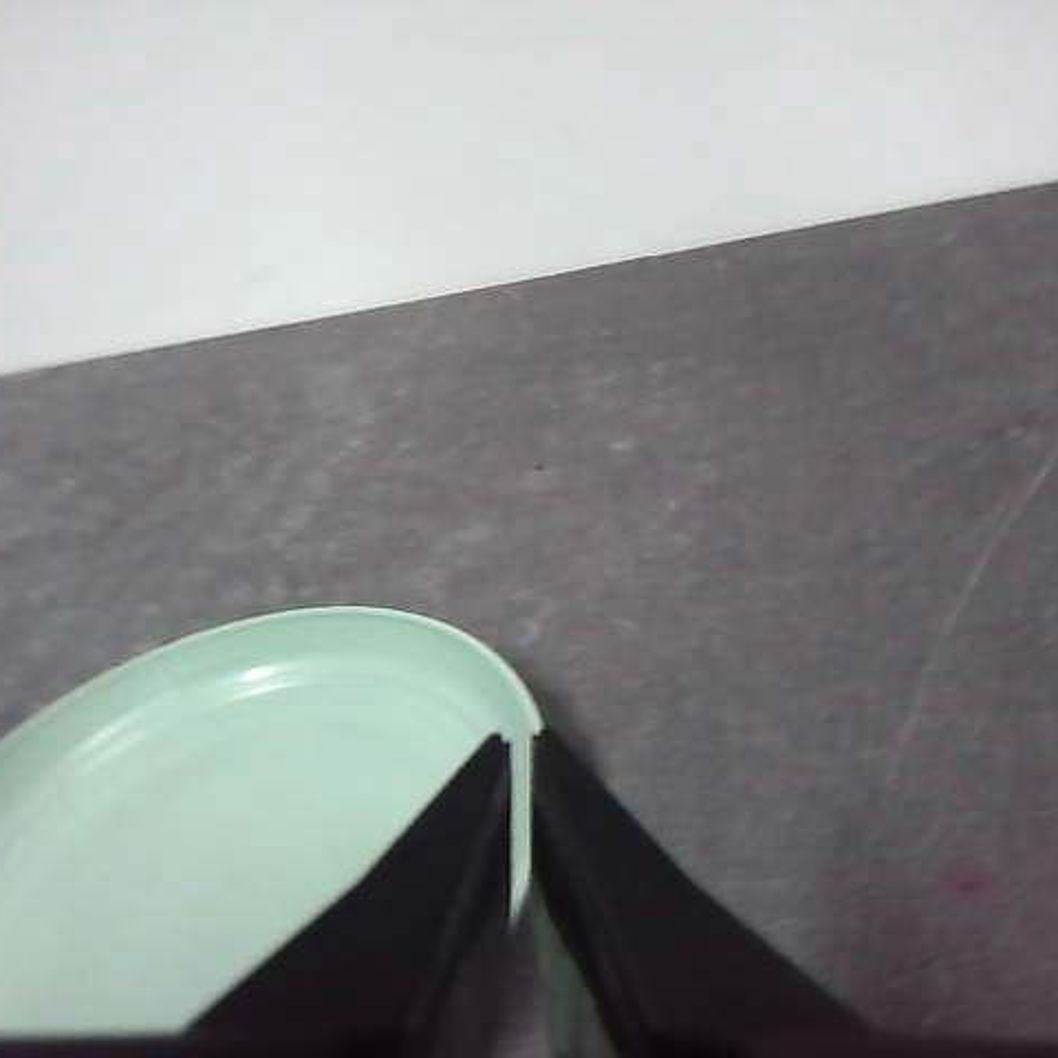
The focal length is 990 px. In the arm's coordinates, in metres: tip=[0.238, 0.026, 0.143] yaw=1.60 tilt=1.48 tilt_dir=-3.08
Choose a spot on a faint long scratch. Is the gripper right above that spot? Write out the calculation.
Faint long scratch: pixel (995, 538)
Going straight down, the gripper lands: below the picture
Gap right in the picture ≈ 0.138 m
Gap up in the picture ≈ 0.211 m
Picture right, in the arm's axes = (cos(yaw), sin(yaw)) = (cos(1.60), sin(1.60)) = (-0.029, 1.000)
Picture up, in the arm's axes = (-sin(yaw), cos(yaw)) = (-1.000, -0.029)
Move = gap right × picture right + gap up × picture up = 0.138 × (-0.029, 1.000) + 0.211 × (-1.000, -0.029) = (-0.215, 0.132) m
Goal = tip + move = (0.238, 0.026) + (-0.215, 0.132) = (0.023, 0.158) m
Distance to move = √((-0.215)² + 0.132²) = 0.252 m
Lined up (within 0.02 m)? 0.252 ≥ 0.02, so no
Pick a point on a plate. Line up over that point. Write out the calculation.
Plate: pixel (170, 849)
Going straight down, the gripper lands: below the picture
Gap right in the picture ≈ -0.142 m
Gap up in the picture ≈ 0.131 m
Picture right, in the arm's axes = (cos(yaw), sin(yaw)) = (cos(1.60), sin(1.60)) = (-0.029, 1.000)
Picture up, in the arm's axes = (-sin(yaw), cos(yaw)) = (-1.000, -0.029)
Move = gap right × picture right + gap up × picture up = -0.142 × (-0.029, 1.000) + 0.131 × (-1.000, -0.029) = (-0.127, -0.146) m
Goal = tip + move = (0.238, 0.026) + (-0.127, -0.146) = (0.111, -0.120) m
Distance to move = √((-0.127)² + (-0.146)²) = 0.194 m
Lined up before moving (within 0.02 m)? 0.194 ≥ 0.02, so no
